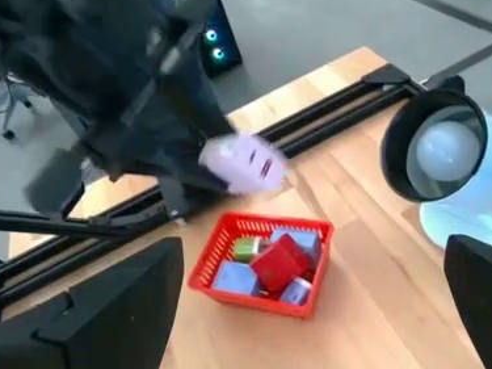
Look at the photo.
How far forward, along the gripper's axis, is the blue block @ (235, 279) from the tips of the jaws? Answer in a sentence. The approach-axis offset between the TCP and the blue block @ (235, 279) is 34.4 centimetres.
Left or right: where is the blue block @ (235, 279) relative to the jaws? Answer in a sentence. Relative to the end effector, the blue block @ (235, 279) falls on the left.
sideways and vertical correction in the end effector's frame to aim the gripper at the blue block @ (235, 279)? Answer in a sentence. To line the gripper up with the blue block @ (235, 279) in its own frame, it should move 6.4 centimetres to the left and 23.4 centimetres down.
